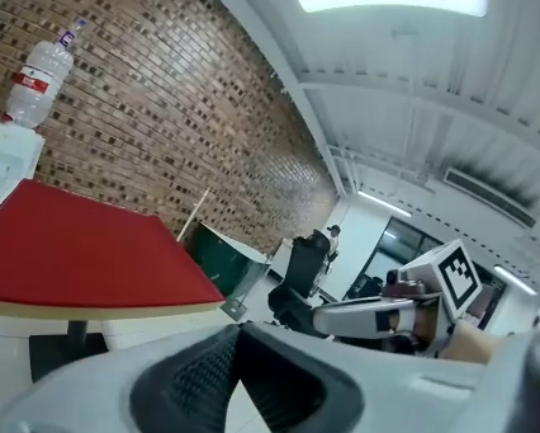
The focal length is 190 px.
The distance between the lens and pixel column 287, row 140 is 255 cm.
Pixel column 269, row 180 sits 260 cm from the camera.
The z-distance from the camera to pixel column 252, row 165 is 225 cm.
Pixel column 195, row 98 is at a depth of 141 cm.
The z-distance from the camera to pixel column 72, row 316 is 20 cm.
